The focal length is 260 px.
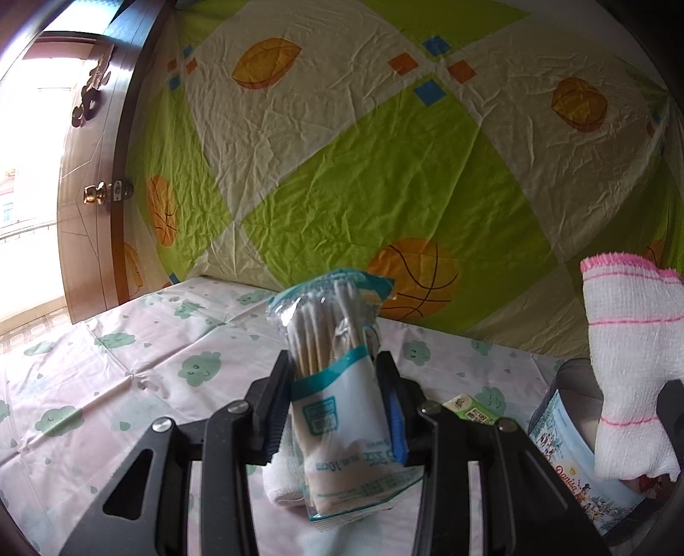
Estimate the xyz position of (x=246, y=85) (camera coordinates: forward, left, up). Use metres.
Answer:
(0.351, 0.162, 0.382)

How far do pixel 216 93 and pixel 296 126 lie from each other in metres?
0.220

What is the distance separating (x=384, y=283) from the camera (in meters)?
0.126

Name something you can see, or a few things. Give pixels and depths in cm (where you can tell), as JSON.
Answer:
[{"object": "white cloth", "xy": [280, 483], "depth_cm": 13.0}, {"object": "tin", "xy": [569, 453]}, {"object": "wooden door", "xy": [92, 180]}, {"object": "small green packet", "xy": [470, 409], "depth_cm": 20.9}]

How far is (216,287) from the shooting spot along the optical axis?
500 mm

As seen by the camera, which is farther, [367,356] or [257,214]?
[257,214]

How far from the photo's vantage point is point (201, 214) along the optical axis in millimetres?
462

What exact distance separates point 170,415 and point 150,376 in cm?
6.8

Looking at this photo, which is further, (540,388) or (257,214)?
(257,214)

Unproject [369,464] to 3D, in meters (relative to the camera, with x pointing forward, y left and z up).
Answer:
(0.078, -0.012, -0.061)

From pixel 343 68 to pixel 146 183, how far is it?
52.0 cm

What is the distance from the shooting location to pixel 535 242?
0.303 metres

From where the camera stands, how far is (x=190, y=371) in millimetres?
253

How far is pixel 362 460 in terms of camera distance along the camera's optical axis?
0.258 ft

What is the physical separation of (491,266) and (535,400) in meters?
0.207

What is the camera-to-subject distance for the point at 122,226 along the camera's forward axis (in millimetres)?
533

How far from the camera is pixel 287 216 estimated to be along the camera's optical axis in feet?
1.346

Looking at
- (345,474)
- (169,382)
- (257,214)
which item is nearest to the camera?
(345,474)
